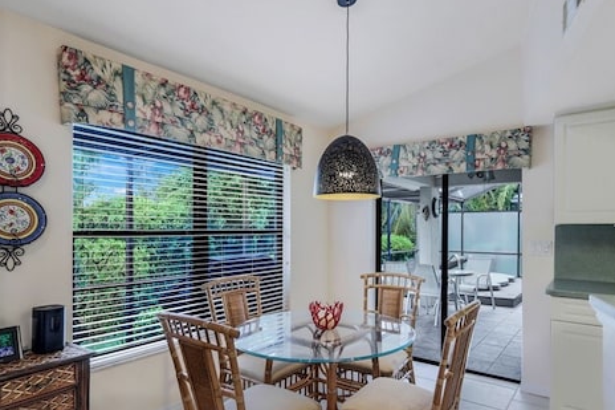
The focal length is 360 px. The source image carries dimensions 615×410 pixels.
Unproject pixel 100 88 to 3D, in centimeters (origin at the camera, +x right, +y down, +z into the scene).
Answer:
(-130, -73, 247)

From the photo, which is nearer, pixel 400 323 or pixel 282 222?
pixel 400 323

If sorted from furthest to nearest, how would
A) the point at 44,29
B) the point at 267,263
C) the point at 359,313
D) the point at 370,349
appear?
the point at 267,263 → the point at 359,313 → the point at 44,29 → the point at 370,349

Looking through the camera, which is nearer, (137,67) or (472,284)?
(137,67)

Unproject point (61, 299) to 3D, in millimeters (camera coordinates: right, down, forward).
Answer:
(-1470, 576, 2301)

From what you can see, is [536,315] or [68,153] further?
[536,315]

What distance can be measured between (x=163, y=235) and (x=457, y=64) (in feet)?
9.73

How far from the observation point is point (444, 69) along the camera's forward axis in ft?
11.2

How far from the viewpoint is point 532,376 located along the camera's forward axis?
2.92m

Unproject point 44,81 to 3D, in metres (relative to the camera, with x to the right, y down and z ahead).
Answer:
(-1.52, -0.71, 2.32)

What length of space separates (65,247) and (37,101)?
0.86 meters

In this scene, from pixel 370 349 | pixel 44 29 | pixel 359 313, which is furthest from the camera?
pixel 359 313

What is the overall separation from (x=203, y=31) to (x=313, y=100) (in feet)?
4.37

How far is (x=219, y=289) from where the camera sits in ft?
10.4

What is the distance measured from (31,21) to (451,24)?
2718 mm

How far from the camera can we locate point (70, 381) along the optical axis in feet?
6.48

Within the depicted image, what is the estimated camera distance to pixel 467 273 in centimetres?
421

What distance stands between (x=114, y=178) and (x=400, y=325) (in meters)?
2.23

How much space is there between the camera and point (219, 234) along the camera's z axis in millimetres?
3264

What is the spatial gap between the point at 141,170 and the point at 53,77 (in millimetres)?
726

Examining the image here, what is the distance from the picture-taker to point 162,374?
2747 mm

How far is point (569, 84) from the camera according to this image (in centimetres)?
215

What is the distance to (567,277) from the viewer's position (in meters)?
2.74
